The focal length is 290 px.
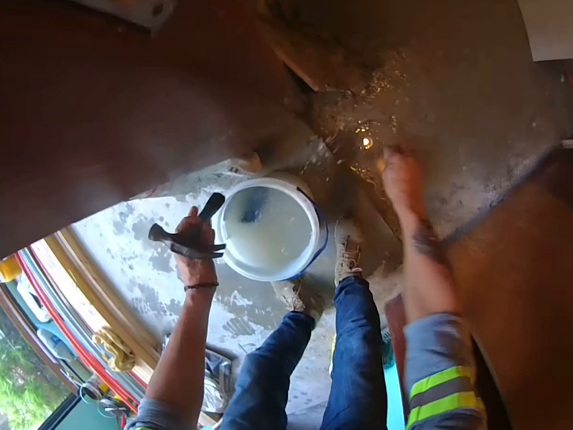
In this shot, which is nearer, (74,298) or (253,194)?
(253,194)

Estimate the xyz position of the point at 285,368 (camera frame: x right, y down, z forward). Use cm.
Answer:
(0.7, 40.5, 68.2)

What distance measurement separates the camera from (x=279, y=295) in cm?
108.7

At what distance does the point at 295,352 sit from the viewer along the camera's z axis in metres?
0.762

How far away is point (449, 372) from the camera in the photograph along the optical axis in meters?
0.238

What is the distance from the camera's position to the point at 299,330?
850 millimetres

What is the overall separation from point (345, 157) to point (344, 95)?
0.225 m

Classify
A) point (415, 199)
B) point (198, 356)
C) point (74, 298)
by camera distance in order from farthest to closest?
point (74, 298), point (415, 199), point (198, 356)

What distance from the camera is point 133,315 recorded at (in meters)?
1.317

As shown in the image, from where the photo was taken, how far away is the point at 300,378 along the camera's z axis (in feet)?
4.158

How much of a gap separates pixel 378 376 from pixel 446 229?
76.5 cm

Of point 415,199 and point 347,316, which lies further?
point 347,316

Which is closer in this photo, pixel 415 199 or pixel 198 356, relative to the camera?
pixel 198 356

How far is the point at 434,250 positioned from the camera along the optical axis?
0.411 meters

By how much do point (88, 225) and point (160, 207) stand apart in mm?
497

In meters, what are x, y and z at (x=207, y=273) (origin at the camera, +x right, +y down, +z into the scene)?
(-0.134, 0.100, 0.470)

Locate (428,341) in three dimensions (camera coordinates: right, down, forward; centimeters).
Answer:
(18.1, 15.4, 29.9)

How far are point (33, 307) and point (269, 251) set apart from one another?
6.177ft

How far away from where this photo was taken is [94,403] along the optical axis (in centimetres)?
139.1

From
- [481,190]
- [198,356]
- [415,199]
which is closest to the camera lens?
[198,356]

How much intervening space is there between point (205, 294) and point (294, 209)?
0.400m

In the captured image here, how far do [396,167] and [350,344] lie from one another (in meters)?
0.390

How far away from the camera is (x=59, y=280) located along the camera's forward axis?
3.935 ft
